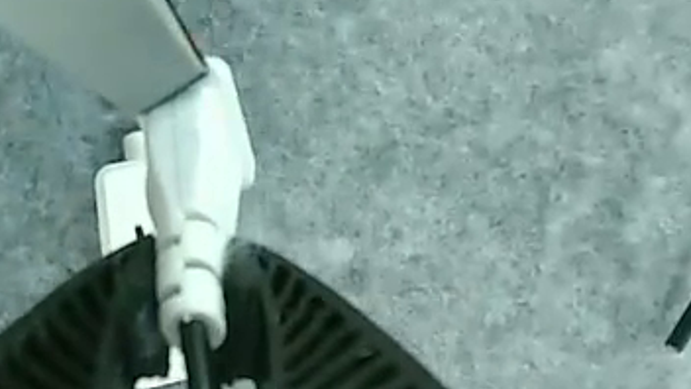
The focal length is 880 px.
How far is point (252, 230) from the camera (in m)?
0.212
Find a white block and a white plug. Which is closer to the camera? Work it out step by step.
White block: pixel (120, 203), depth: about 19.2 cm
White plug: pixel (199, 144), depth: about 12.8 cm
Comparison: 12.8 < 19.2
Answer: white plug
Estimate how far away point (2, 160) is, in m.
0.208
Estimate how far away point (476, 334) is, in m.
0.211
